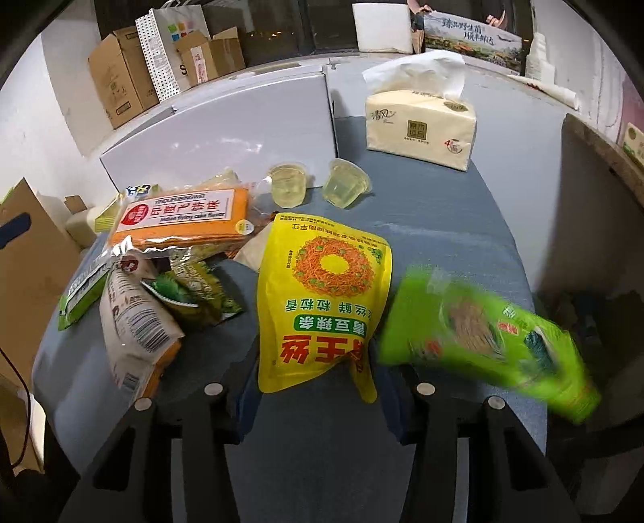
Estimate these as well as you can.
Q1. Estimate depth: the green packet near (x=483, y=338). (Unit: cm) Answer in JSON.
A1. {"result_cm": 9.0}

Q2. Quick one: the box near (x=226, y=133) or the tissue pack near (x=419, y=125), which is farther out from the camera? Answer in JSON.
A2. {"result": "tissue pack"}

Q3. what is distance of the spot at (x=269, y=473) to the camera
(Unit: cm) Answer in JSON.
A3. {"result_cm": 10.4}

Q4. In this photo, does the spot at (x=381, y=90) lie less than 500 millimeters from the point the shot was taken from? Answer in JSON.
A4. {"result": true}

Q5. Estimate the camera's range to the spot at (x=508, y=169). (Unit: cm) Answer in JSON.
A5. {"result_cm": 35.2}

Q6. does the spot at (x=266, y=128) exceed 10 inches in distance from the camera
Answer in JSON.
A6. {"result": false}

